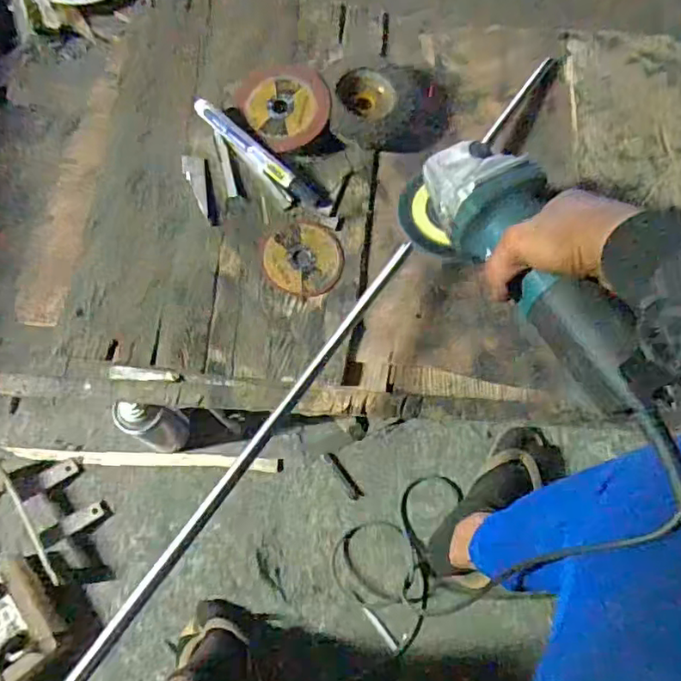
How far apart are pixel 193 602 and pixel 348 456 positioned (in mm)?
295

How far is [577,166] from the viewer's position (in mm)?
579

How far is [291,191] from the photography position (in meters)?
0.54

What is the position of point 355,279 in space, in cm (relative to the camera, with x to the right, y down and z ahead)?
(1.4, -5.5, 53.8)

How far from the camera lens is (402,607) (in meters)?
0.81

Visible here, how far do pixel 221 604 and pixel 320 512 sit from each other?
18.1 centimetres

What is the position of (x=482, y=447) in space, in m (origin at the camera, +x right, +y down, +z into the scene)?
(0.212, 0.159, 0.878)

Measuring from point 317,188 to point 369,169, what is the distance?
5.6cm

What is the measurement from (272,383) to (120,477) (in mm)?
476

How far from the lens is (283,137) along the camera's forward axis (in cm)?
54.2

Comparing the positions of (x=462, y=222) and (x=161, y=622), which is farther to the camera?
(x=161, y=622)

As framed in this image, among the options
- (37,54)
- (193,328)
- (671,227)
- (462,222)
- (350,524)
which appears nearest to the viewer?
(462,222)

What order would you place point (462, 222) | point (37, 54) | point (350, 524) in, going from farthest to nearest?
point (37, 54)
point (350, 524)
point (462, 222)

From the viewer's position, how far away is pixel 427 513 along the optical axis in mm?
852

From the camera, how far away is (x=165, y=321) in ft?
1.62

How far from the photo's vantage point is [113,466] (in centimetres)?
86.2

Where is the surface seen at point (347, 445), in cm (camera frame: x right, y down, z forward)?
(1.1, 15.7, 88.1)

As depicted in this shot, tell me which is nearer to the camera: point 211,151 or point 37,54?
point 211,151

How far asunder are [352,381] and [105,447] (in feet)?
1.78

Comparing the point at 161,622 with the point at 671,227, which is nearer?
the point at 671,227

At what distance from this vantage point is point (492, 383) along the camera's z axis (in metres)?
0.53

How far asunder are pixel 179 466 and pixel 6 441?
26.4cm

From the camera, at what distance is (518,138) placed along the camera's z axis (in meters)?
0.58
